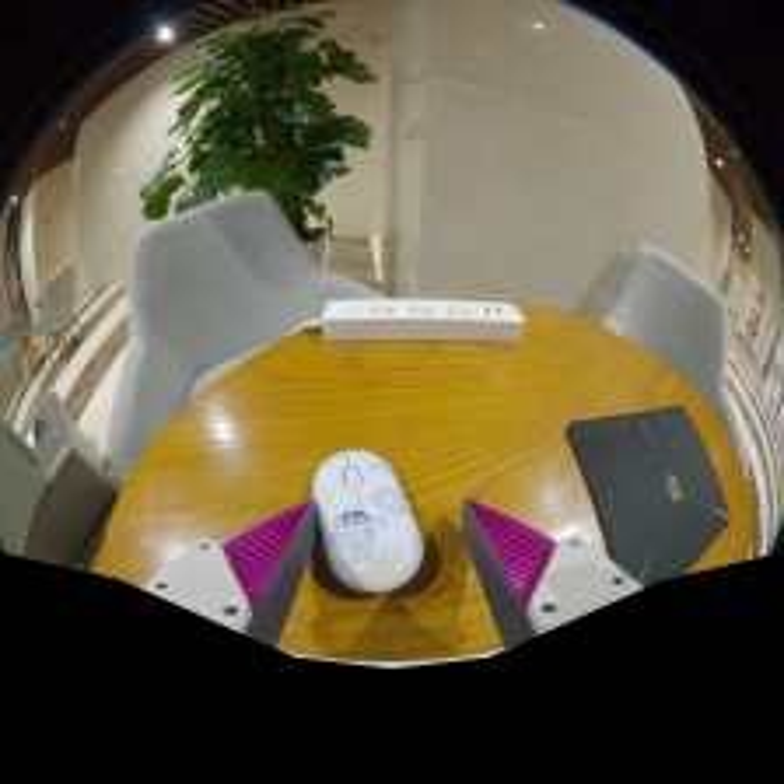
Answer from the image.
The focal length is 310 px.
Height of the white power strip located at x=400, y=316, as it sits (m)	0.028
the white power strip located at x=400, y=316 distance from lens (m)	0.325
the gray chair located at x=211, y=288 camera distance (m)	0.706
